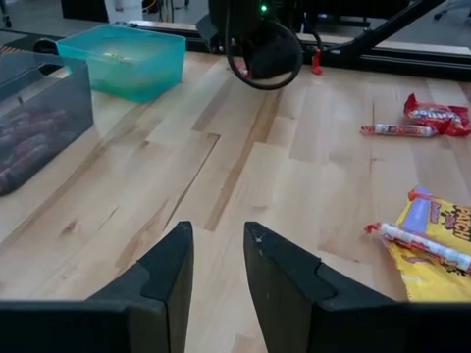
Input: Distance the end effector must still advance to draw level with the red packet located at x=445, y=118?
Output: Roughly 29.5 centimetres.
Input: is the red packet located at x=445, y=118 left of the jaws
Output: No.
